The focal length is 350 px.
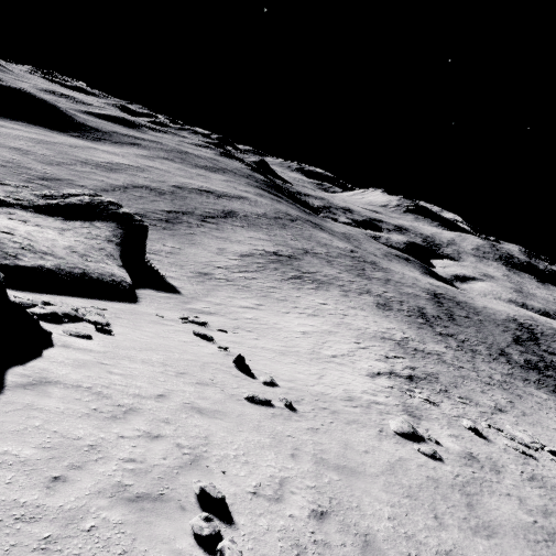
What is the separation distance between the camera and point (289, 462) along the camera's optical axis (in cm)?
965

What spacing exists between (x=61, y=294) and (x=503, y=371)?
151 ft

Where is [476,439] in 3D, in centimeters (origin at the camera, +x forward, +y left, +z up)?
(1791, -983, -798)

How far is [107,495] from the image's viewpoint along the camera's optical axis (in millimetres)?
6265

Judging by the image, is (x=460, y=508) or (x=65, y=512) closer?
(x=65, y=512)

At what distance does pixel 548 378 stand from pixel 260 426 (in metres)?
51.9

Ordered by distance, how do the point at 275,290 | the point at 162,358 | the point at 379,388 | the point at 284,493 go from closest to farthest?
the point at 284,493, the point at 162,358, the point at 379,388, the point at 275,290

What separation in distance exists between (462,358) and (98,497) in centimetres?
4070

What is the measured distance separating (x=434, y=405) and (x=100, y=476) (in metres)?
19.8

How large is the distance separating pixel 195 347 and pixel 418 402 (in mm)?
13262

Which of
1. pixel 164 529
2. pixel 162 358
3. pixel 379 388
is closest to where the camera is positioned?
pixel 164 529

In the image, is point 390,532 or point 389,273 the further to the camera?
point 389,273

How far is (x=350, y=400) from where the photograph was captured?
55.5 feet

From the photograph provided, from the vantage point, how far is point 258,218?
7711cm

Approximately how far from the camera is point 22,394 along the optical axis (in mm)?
7890

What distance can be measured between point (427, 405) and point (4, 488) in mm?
20432

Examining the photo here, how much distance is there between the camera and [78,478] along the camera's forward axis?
6.36m

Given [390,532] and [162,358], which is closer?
[390,532]

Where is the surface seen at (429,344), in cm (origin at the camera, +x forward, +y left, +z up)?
(3886, -1661, -716)

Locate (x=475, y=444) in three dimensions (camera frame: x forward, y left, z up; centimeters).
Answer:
(1715, -935, -784)

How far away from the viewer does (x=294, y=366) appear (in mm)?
19547

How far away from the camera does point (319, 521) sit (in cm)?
793

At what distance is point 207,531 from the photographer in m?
6.24
